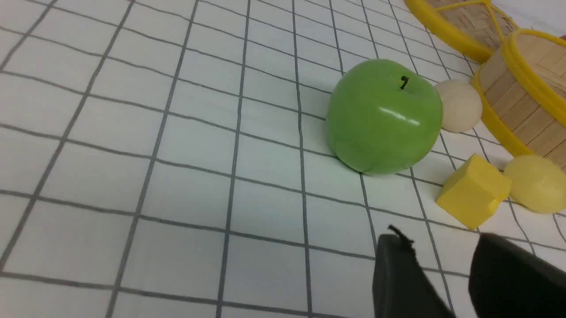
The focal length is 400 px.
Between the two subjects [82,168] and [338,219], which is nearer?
[82,168]

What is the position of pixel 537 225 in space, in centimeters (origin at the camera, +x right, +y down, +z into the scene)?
(21.0, 5.1, 33.3)

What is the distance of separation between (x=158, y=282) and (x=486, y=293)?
0.135 meters

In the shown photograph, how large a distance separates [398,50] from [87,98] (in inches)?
13.04

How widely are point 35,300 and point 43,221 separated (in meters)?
0.036

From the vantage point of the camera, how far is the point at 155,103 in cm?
25.0

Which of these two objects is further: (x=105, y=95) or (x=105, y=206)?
(x=105, y=95)

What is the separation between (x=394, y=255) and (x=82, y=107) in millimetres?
197

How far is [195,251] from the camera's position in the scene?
0.198 metres

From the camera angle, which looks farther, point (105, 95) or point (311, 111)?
point (311, 111)

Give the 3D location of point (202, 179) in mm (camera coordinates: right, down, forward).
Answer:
(-47, 9, 227)

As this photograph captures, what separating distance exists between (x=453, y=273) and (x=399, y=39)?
297mm

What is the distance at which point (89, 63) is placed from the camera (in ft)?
0.822

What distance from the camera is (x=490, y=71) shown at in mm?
421

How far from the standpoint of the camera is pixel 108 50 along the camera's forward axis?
0.866 feet

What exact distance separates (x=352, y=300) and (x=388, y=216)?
0.242 ft

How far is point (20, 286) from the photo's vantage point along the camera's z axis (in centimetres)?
15.9

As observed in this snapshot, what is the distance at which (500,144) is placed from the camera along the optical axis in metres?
0.397

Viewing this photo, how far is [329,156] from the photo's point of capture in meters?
0.283

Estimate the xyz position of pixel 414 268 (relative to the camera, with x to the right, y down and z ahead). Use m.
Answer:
(0.031, 0.025, 0.096)

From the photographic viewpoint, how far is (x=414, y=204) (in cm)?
28.9

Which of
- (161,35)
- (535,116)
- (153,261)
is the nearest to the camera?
(153,261)

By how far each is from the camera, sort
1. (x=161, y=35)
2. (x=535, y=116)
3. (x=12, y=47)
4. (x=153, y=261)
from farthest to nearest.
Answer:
(x=535, y=116) → (x=161, y=35) → (x=12, y=47) → (x=153, y=261)
